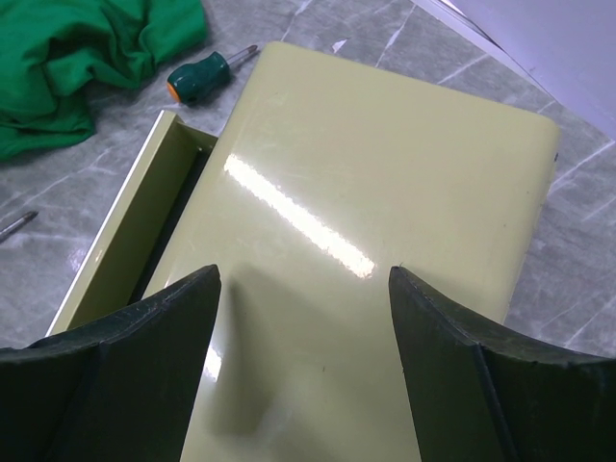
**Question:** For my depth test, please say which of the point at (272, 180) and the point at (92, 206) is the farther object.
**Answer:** the point at (92, 206)

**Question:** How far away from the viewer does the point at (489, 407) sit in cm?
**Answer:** 6.3 cm

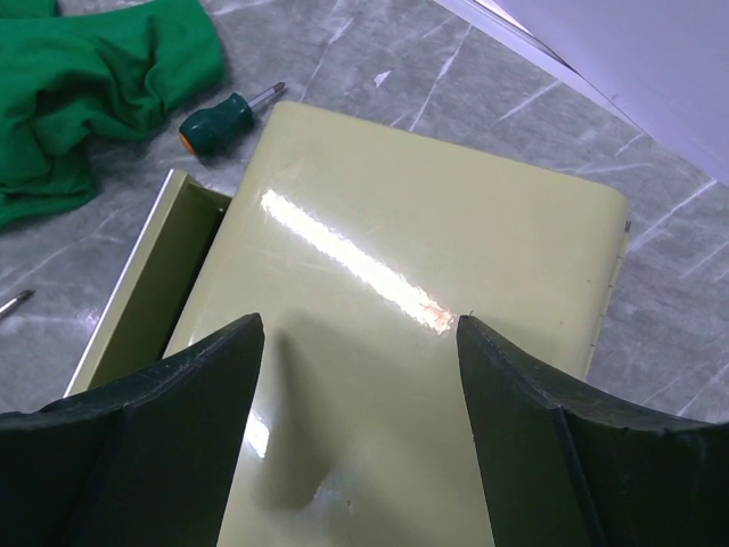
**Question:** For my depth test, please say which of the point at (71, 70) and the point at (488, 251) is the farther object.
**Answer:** the point at (71, 70)

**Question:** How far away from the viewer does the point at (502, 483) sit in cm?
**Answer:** 9.9 cm

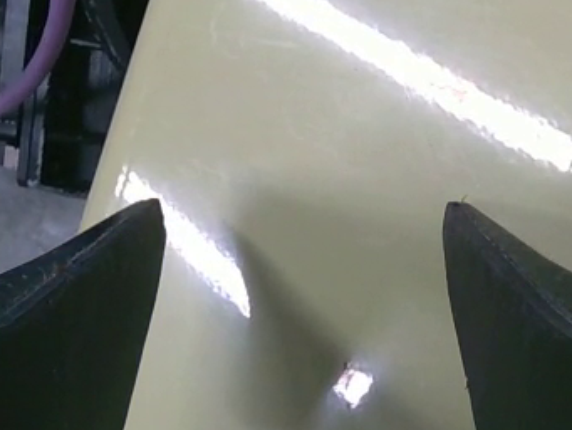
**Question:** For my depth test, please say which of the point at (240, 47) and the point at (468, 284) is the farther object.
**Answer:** the point at (240, 47)

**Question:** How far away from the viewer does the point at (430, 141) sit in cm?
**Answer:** 15.1 cm

